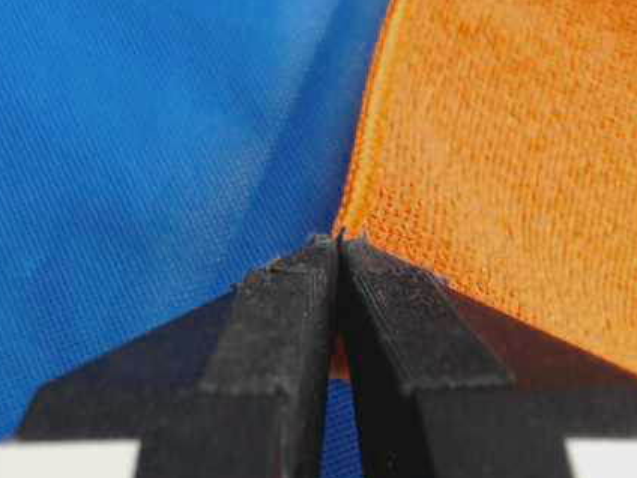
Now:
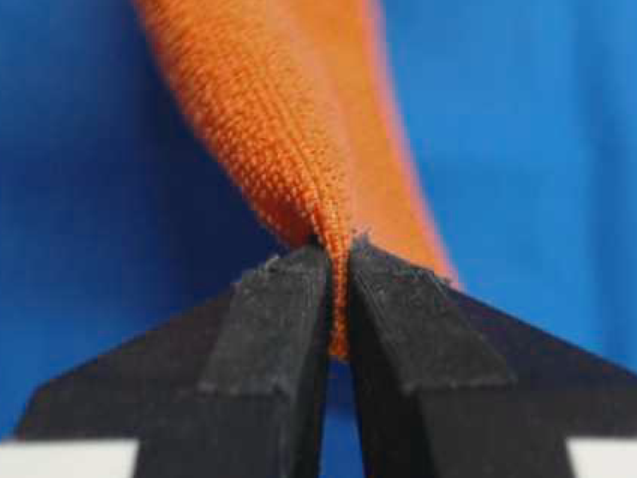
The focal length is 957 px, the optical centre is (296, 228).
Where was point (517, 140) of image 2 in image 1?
out of view
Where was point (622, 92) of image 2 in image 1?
out of view
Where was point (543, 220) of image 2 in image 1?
out of view
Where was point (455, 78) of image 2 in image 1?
out of view
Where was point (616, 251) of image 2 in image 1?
out of view
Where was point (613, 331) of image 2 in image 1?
out of view
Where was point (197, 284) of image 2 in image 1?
out of view
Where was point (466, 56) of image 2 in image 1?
out of view
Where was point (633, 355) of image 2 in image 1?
out of view
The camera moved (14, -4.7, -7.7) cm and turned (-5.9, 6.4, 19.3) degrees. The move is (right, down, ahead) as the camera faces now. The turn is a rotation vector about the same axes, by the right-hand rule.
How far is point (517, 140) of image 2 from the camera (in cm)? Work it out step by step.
In image 1: out of view, so can't triangulate
Depth ≈ 31.6 cm
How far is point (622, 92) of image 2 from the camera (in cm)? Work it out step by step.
In image 1: out of view, so can't triangulate
Depth ≈ 32.1 cm
